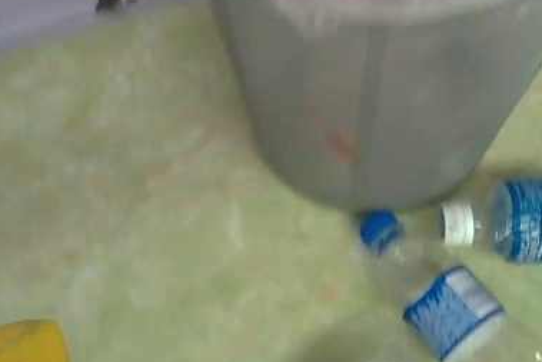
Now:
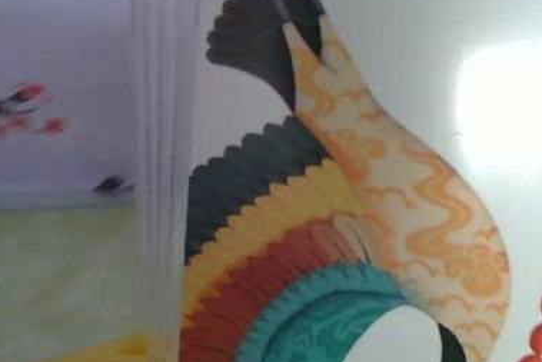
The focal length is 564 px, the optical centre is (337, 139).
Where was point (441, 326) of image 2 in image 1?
moved
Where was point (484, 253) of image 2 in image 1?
moved
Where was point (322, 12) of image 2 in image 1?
moved
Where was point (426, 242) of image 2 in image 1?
moved
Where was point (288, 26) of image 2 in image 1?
moved
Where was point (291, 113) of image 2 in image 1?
moved
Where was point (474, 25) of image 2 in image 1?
moved
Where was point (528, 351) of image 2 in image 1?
moved
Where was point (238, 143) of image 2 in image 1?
moved
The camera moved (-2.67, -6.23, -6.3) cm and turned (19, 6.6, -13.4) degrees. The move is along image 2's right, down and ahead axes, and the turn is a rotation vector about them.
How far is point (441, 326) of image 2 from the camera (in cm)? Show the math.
Match in image 1: it moved, so can't triangulate
Depth by eye ≈ 5.9 cm
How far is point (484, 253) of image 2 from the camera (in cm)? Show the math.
Match in image 1: it moved, so can't triangulate
Depth by eye ≈ 5.9 cm
